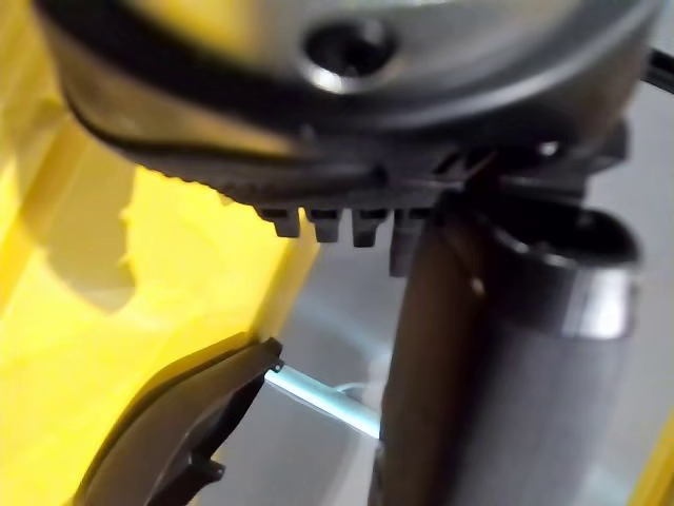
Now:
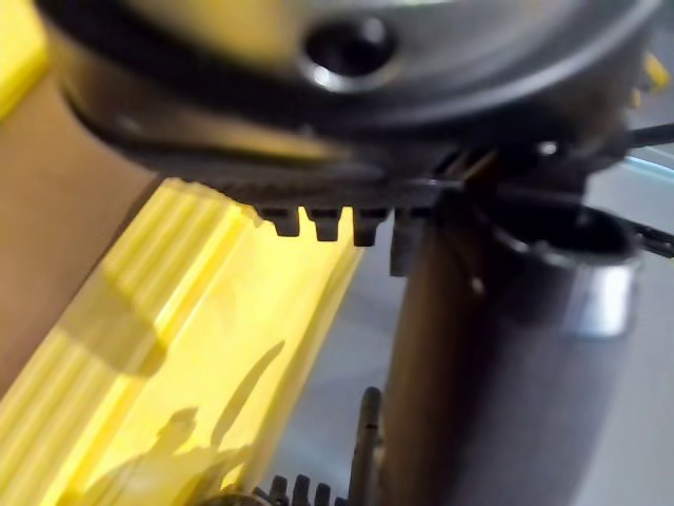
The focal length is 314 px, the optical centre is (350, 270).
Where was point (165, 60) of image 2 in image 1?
on the gripper
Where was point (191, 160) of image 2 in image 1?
on the gripper
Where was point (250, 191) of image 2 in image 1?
on the gripper
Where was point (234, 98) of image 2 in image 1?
on the gripper
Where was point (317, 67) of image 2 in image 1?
moved
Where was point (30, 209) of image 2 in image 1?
out of view
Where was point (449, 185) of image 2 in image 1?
on the gripper
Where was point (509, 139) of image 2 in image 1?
on the gripper
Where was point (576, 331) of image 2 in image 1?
moved
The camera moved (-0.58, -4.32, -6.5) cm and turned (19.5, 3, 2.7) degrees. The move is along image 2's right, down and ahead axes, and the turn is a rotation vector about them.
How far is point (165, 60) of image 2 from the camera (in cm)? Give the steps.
In image 1: it moves with the camera, so can't triangulate
Depth by eye ~ 4.1 cm
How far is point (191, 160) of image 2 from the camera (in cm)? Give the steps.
In image 1: it moves with the camera, so can't triangulate
Depth by eye ~ 5.2 cm
